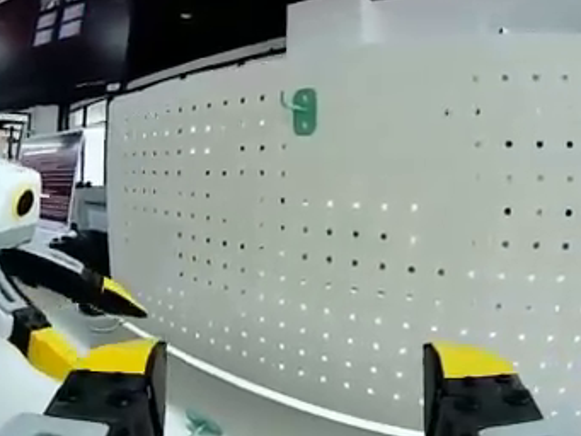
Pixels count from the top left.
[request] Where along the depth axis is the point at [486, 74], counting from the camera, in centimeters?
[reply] 23.7 centimeters
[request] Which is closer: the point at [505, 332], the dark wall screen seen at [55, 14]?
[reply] the point at [505, 332]
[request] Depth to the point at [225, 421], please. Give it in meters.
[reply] 0.334 meters
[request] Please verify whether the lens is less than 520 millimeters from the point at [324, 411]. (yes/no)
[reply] yes
